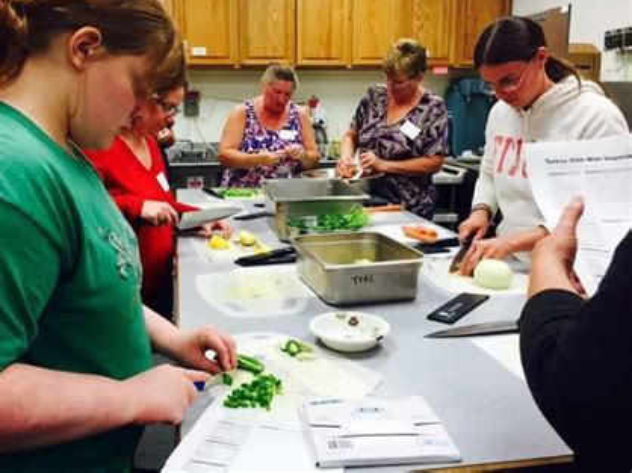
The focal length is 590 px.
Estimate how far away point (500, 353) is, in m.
1.170
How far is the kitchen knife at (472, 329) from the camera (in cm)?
125.7
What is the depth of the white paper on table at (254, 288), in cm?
152.4
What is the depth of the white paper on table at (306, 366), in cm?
107.5
